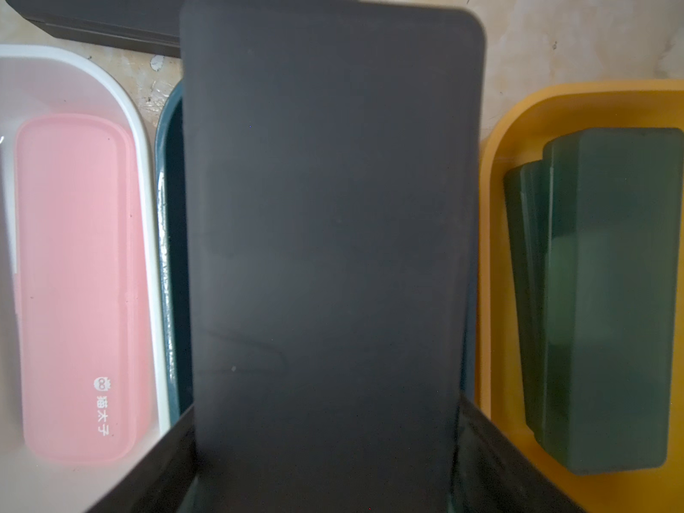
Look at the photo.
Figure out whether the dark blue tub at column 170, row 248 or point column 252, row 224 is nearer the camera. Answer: point column 252, row 224
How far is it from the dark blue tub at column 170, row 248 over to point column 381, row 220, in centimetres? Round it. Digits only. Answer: 12
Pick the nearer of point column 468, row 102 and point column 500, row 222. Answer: point column 468, row 102
